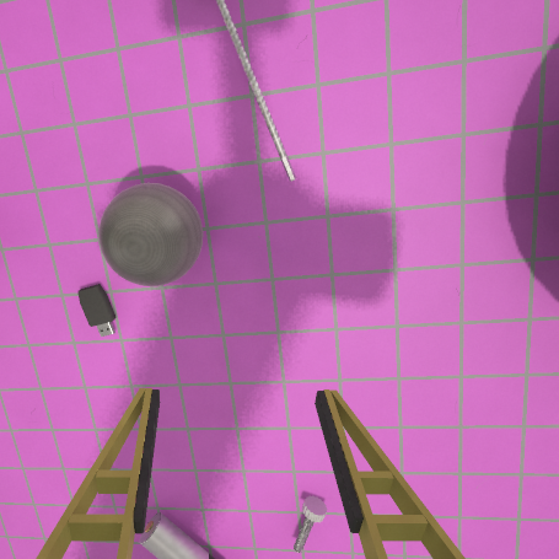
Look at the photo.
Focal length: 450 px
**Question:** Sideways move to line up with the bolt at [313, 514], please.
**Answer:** right by 4.4 centimeters

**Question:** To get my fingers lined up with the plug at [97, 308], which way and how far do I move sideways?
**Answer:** left by 6.2 centimeters

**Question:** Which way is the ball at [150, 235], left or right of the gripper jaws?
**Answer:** left

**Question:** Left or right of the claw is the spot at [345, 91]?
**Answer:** right

